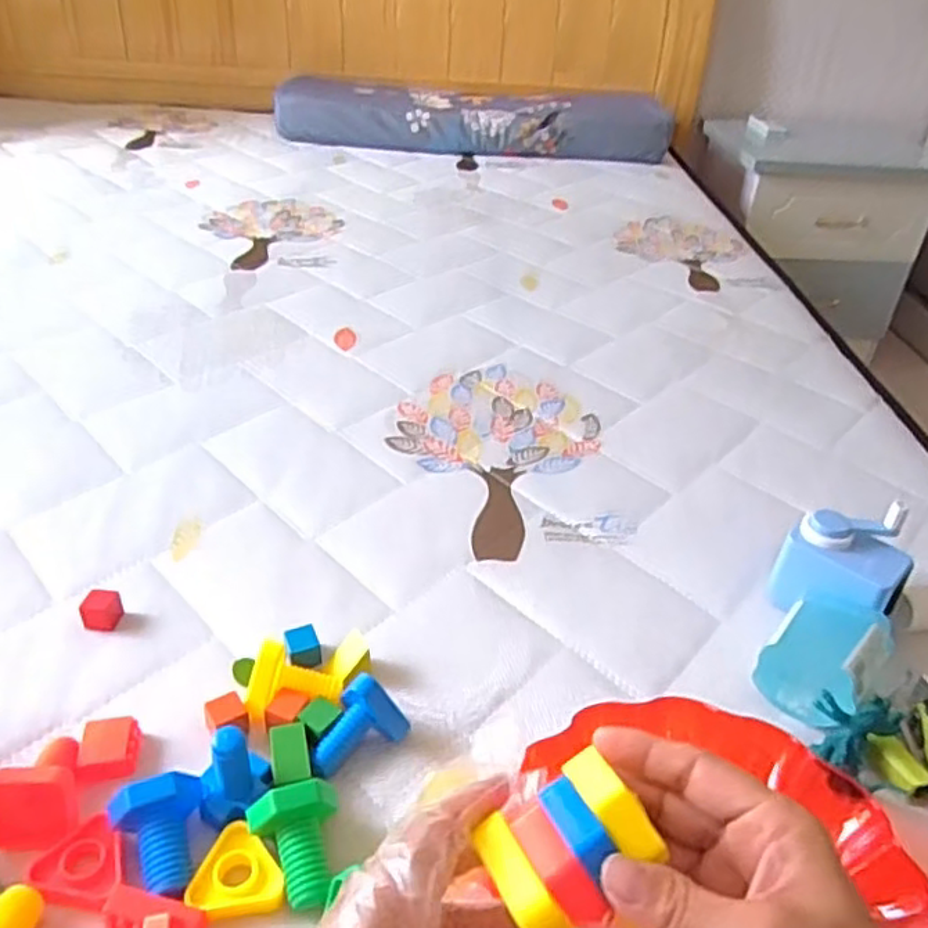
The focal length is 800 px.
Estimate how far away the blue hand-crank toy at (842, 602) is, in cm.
55.7
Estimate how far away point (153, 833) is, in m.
0.40
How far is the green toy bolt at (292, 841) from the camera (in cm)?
41.0
